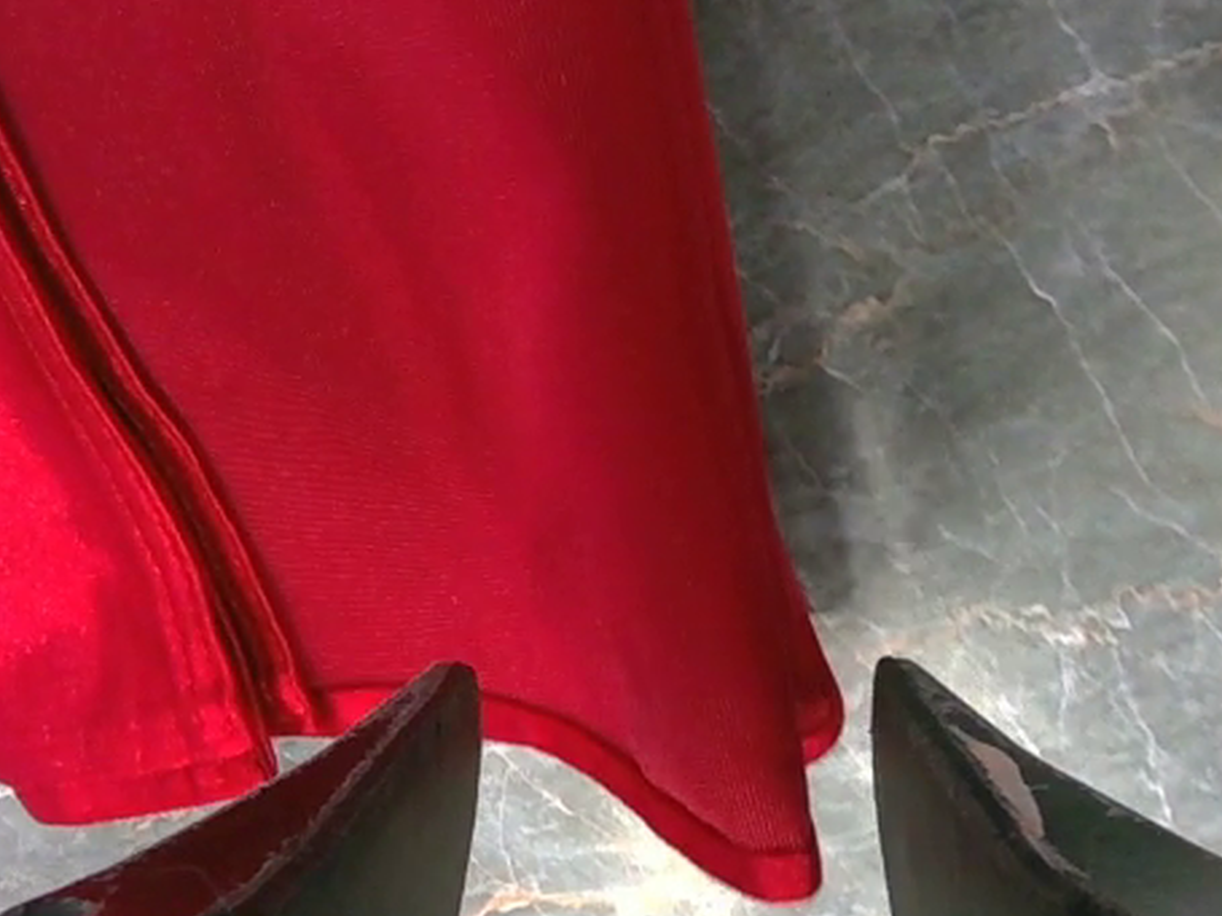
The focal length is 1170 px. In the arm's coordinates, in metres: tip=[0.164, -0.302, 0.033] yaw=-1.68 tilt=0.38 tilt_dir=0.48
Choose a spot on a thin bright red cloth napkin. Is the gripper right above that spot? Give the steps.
Thin bright red cloth napkin: at (157, 218)
Spot straight below the gripper: (673, 679)
Offset right in the picture ≈ -0.071 m
Offset up in the picture ≈ 0.053 m
Picture right, in the arm's axes = (cos(yaw), sin(yaw)) = (cos(-1.68), sin(-1.68)) = (-0.109, -0.994)
Picture up, in the arm's axes = (-sin(yaw), cos(yaw)) = (0.994, -0.109)
Move = offset right × picture right + offset up × picture up = -0.071 × (-0.109, -0.994) + 0.053 × (0.994, -0.109) = (0.060, 0.065) m
Target = tip + move = (0.164, -0.302) + (0.060, 0.065) = (0.224, -0.237) m
Distance to move = √(0.060² + 0.065²) = 0.088 m
Lined up (within 0.02 m)? 0.088 ≥ 0.02, so no
